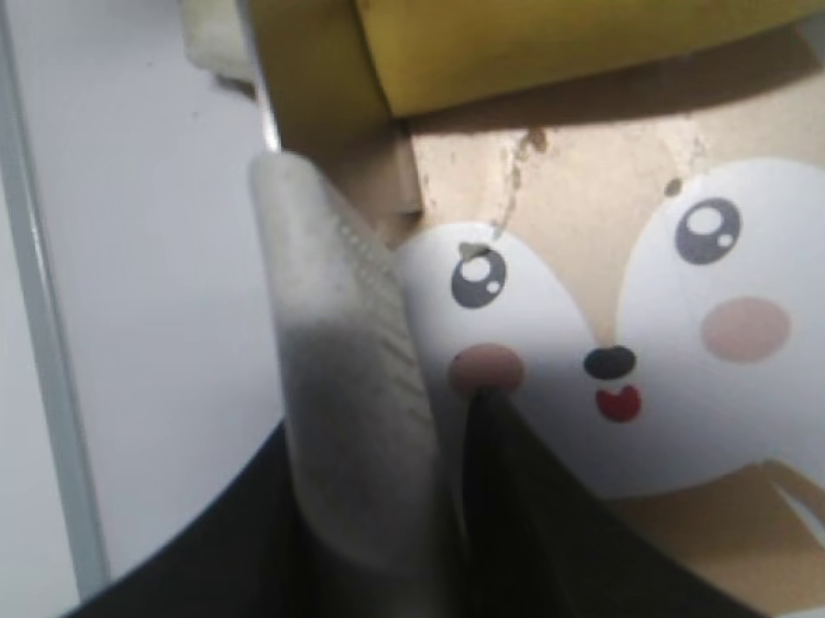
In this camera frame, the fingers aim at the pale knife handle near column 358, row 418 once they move up.
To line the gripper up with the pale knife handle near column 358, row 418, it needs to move 0.2in left.
